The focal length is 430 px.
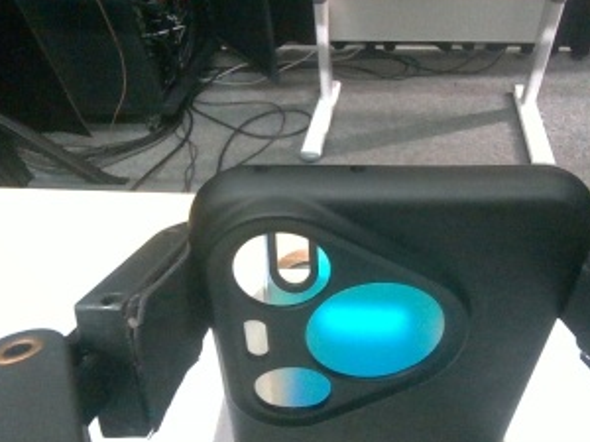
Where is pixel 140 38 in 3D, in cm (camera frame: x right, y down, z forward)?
(-47.8, -57.4, 139.1)

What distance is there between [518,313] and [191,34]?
191.9 cm

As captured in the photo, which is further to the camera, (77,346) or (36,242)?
(36,242)

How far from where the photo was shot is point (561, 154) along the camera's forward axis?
1.33m

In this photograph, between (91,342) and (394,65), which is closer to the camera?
(91,342)

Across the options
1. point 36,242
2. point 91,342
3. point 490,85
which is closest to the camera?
point 91,342

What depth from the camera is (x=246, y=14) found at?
1.55 metres

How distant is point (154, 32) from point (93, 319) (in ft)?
5.57

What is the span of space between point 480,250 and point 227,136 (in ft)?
5.19

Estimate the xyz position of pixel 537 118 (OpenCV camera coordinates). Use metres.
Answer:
(0.847, -0.357, 1.400)

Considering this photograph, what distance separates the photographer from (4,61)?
1.29 m

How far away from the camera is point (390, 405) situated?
0.09 m

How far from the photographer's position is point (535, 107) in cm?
144.0

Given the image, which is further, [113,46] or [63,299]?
[113,46]

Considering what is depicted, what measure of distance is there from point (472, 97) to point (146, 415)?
1777 mm

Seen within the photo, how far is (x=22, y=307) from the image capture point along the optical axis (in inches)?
12.29

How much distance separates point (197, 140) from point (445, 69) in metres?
1.07

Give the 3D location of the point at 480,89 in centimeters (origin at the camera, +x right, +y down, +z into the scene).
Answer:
(74.8, -53.0, 164.1)

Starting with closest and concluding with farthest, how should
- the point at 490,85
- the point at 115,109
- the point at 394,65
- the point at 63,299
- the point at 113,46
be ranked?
the point at 63,299, the point at 113,46, the point at 115,109, the point at 490,85, the point at 394,65

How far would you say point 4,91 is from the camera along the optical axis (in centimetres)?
135.6

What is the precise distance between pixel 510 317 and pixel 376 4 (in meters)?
1.51

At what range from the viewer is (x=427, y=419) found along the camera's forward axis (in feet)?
0.32

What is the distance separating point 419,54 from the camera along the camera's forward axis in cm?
188.8
